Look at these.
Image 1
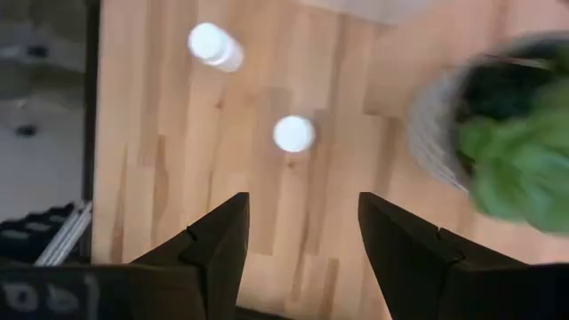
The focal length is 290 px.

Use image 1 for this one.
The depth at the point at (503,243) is 0.337 m.
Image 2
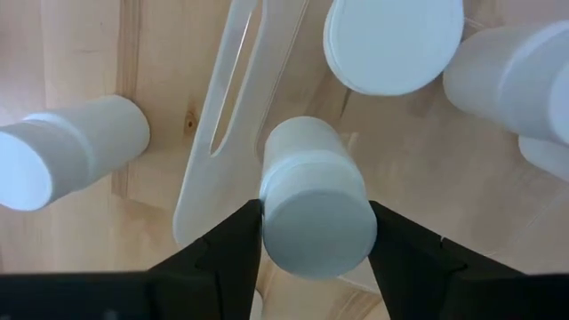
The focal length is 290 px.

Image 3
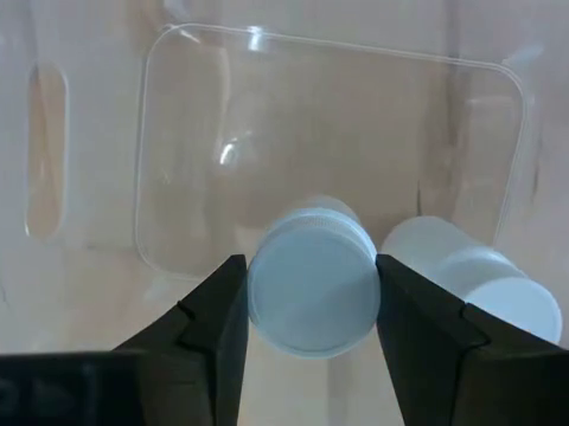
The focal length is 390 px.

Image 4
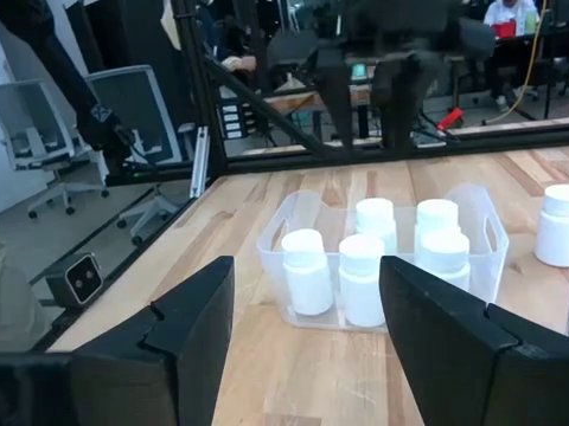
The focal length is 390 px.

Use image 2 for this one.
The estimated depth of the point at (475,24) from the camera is 0.141 m.
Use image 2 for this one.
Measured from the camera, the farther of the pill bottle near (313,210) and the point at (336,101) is the point at (336,101).
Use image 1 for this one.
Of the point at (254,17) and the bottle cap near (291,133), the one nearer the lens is the bottle cap near (291,133).
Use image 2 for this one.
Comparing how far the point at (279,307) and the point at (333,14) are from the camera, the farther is the point at (279,307).
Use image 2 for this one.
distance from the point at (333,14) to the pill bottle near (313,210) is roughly 0.056 m
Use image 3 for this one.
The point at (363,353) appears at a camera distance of 0.199 m.
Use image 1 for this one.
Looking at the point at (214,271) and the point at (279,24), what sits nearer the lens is the point at (214,271).
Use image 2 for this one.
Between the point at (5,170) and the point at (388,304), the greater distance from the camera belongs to the point at (5,170).
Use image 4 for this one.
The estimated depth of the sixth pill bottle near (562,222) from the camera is 0.352 m.
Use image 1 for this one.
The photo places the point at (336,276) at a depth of 0.382 m.
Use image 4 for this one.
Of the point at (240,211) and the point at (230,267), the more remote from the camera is the point at (240,211).
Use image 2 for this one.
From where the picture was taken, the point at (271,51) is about 0.156 m away.
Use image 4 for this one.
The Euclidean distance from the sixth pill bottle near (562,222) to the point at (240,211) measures 0.420 m.
